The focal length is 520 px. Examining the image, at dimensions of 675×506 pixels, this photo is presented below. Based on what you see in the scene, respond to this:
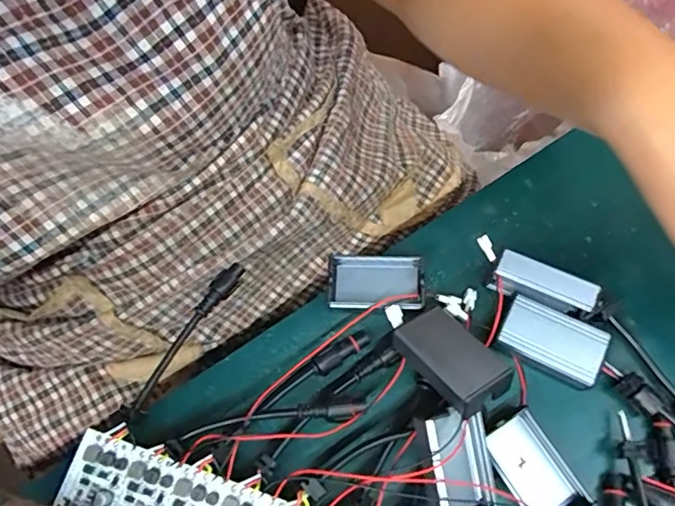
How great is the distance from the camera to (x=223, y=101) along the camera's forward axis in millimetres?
257

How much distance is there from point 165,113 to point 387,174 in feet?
0.590

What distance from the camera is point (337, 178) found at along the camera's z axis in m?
0.346

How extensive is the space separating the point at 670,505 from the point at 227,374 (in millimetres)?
220

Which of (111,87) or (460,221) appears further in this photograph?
(460,221)

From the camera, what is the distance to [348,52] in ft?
1.302

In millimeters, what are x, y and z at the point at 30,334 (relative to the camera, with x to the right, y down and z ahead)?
(-185, 49, 319)

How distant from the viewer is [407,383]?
0.876 feet

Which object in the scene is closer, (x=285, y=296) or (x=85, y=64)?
(x=85, y=64)

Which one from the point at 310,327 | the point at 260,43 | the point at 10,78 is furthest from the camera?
the point at 310,327

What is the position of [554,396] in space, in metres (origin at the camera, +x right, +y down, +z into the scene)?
(0.115, 0.077, 0.273)

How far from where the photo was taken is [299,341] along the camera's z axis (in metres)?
0.282

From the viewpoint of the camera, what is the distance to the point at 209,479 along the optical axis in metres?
0.243

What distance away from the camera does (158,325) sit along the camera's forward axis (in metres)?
0.332

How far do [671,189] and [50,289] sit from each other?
1.081ft

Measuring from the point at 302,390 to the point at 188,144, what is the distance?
138 mm

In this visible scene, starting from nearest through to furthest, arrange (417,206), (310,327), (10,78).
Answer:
1. (10,78)
2. (310,327)
3. (417,206)

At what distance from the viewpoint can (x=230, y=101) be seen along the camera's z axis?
0.860ft

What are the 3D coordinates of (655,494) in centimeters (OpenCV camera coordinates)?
(14.4, 10.9, 23.0)

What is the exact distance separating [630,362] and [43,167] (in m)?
0.300

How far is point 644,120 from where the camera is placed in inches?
8.01

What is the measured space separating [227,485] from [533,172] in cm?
23.6

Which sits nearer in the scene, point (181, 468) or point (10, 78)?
point (10, 78)
